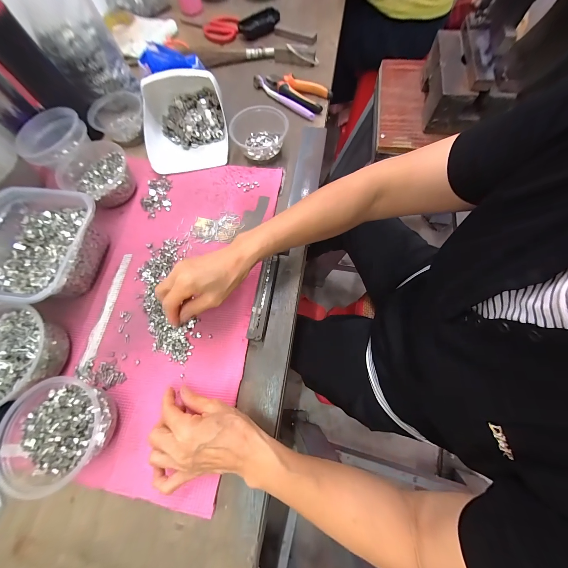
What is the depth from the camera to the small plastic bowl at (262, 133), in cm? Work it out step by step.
Opposite edges: (228, 129), (288, 129)
Physical span across the line of sight ~ 11.5 cm
Apparent span = 288 - 228 = 60 px
Focal length ~ 240 px
Distance from the camera = focal length * physical span / apparent span = 240 * 11.5 / 60 = 46.0 cm
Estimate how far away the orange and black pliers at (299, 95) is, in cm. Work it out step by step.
Opposite edges: (266, 76), (322, 108)
Physical span across the line of sight ~ 13.8 cm
Apparent span = sqrt((322 - 266)**2 + (108 - 76)**2) = 64 px
Distance from the camera = focal length * physical span / apparent span = 240 * 13.8 / 64 = 51.8 cm
